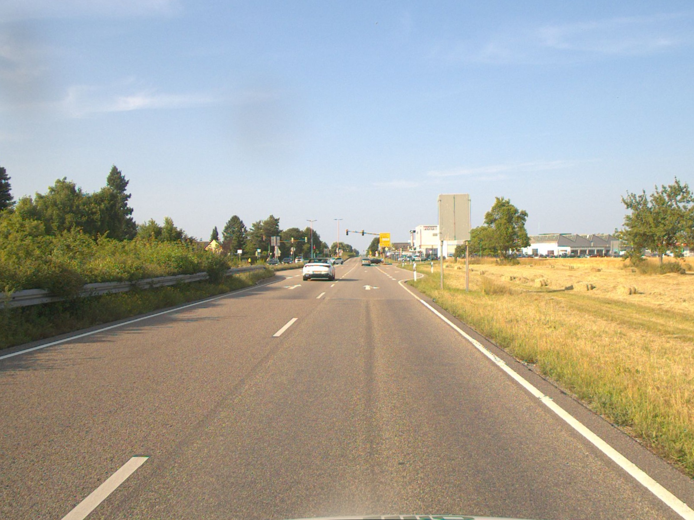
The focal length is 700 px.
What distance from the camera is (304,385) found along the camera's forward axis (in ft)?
27.8

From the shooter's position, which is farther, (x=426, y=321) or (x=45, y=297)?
(x=426, y=321)

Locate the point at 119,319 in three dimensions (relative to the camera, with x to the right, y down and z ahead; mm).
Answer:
(-5277, 1322, 16608)

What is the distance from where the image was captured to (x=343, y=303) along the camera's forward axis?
2255cm

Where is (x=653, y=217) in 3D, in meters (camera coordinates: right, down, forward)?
(21.43, -2.81, 48.03)

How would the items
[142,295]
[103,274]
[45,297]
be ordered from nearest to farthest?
1. [45,297]
2. [103,274]
3. [142,295]

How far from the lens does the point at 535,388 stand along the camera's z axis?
8.18 meters

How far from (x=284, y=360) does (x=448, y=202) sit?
73.8ft

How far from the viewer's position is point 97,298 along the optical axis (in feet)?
57.1

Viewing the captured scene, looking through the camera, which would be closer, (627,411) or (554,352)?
(627,411)

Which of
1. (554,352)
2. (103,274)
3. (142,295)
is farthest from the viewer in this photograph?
(142,295)

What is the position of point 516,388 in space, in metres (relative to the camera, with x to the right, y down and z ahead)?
(2.00, 1.45, 8.20)

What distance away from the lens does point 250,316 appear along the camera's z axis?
17.7 metres

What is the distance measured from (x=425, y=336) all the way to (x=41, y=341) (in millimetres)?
6924

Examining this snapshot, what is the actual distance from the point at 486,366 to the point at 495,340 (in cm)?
361

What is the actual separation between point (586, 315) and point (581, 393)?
509 inches

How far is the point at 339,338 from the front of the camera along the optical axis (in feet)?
43.5

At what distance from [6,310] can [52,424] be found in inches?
269

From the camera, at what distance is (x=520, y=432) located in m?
6.17

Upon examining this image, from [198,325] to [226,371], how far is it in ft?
20.3

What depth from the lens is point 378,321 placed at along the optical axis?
16.6 m

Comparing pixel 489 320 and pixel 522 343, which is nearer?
pixel 522 343

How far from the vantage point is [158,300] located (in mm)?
20369
